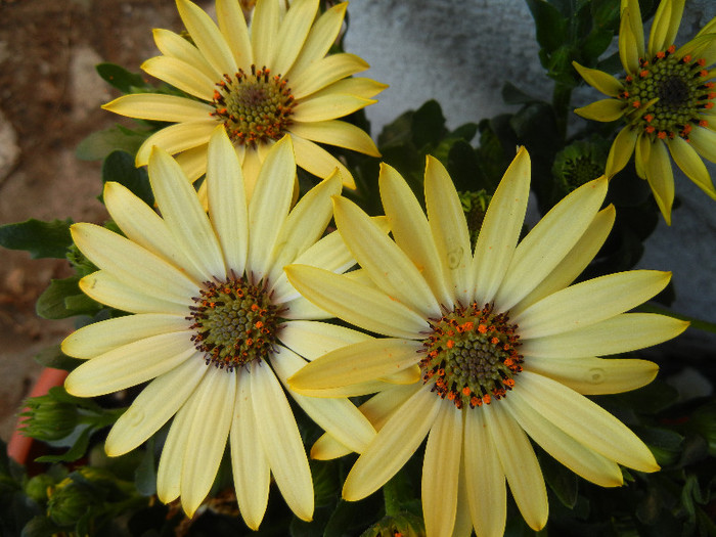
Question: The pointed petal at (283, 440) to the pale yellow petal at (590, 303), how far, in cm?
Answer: 5.2 centimetres.

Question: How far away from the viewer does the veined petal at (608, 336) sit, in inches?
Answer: 5.7 inches.

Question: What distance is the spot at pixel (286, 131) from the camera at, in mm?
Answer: 181 millimetres.

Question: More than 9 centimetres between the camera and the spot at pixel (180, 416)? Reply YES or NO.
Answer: YES.

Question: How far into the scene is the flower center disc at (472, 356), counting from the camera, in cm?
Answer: 15.9 centimetres.

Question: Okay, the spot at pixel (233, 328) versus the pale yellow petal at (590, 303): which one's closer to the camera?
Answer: The pale yellow petal at (590, 303).

